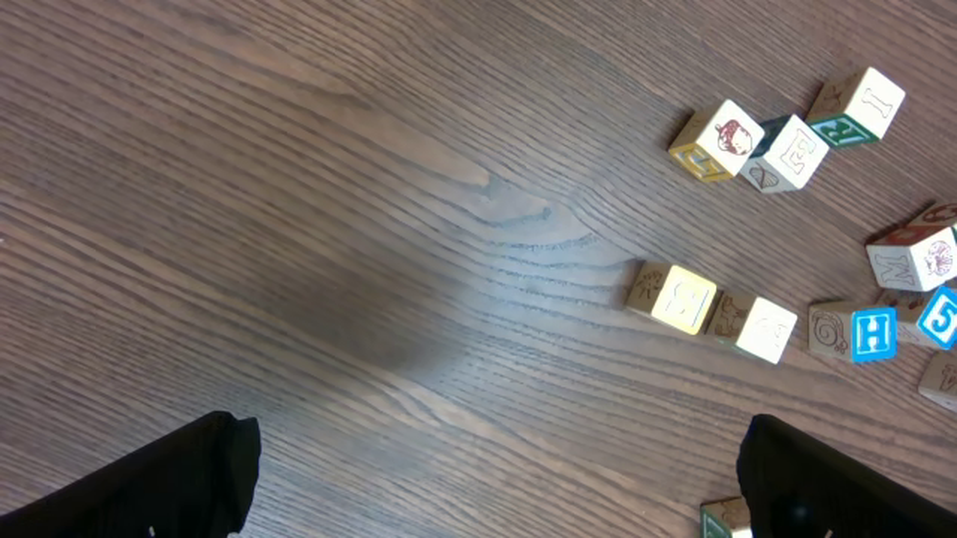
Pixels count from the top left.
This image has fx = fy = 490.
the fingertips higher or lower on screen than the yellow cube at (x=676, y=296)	lower
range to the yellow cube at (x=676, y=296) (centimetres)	26.1
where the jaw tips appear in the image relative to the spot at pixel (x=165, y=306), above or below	below
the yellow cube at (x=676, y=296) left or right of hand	right
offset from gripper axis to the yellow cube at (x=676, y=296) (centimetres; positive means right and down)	10.6, 5.5
